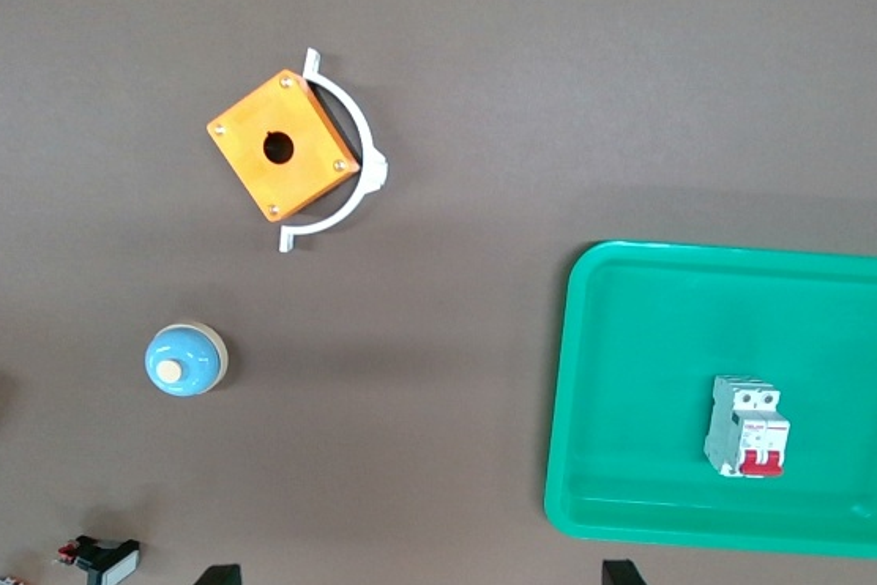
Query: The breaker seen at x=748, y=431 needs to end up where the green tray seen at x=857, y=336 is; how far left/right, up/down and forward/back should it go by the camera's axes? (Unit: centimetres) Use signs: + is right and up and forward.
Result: +11.1, +7.4, +4.0
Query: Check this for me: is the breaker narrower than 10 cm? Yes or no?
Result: Yes
